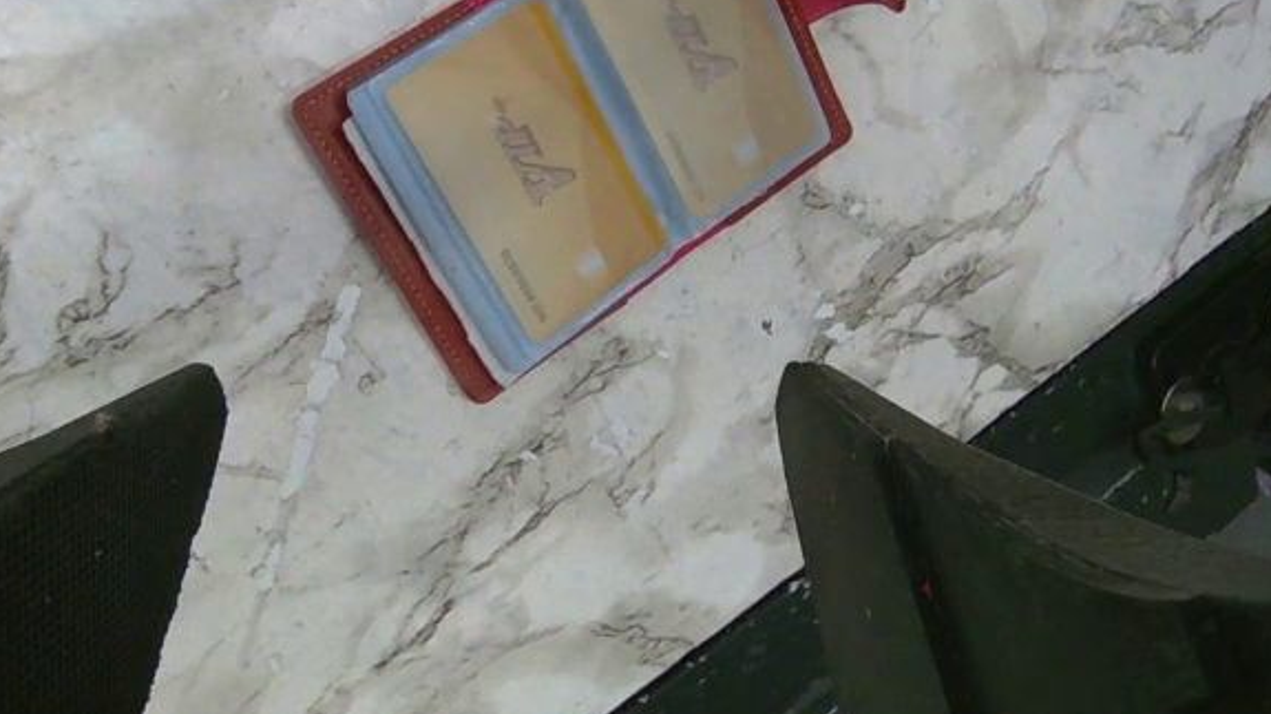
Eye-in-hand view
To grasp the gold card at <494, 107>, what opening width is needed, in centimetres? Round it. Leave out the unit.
5
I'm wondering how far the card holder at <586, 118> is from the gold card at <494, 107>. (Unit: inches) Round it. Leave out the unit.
1
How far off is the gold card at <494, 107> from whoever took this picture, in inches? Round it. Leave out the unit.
11
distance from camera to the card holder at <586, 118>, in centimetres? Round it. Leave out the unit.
28
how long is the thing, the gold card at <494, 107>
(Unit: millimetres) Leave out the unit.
85
